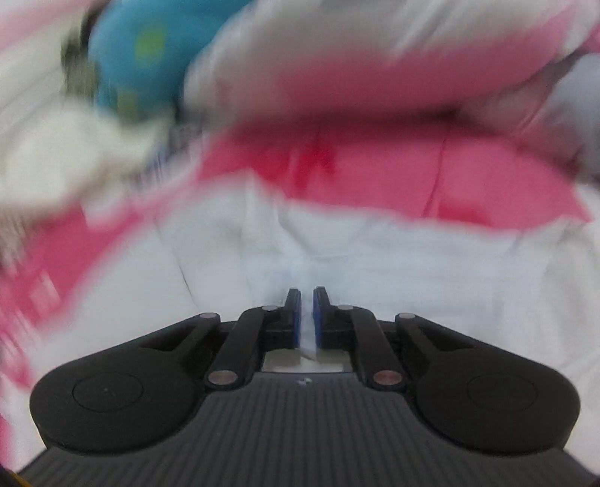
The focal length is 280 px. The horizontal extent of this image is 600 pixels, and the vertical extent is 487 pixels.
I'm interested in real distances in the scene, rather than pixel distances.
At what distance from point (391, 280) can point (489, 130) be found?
0.23 meters

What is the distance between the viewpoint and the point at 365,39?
18.9 cm

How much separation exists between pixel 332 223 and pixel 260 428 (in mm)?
149

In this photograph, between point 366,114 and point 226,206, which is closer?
point 226,206

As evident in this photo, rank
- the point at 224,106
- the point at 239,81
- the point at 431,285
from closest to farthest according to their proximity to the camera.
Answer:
the point at 431,285 < the point at 239,81 < the point at 224,106

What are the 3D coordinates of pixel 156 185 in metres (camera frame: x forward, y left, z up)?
(0.301, 0.181, 0.058)

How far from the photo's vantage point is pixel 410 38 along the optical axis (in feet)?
0.60

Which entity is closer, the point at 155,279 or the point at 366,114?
the point at 155,279

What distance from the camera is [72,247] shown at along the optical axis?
0.25 meters

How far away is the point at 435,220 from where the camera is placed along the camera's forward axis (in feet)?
0.65

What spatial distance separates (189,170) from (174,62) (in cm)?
16.8

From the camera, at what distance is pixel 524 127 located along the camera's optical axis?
0.21 m

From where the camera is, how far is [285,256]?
0.573 ft

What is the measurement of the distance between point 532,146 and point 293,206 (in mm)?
264

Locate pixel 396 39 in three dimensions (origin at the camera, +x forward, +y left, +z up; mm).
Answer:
(185, -76, 163)

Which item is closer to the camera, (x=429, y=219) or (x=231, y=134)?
(x=429, y=219)

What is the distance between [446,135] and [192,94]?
323 mm

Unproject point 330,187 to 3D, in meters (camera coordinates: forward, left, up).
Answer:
(0.245, -0.022, 0.040)

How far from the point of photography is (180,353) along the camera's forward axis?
2.60 inches

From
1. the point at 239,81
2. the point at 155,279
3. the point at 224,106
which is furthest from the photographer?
the point at 224,106

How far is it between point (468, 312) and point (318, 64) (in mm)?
225

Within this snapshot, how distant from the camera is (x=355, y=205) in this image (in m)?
0.22

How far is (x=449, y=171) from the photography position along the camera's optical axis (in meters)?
0.23
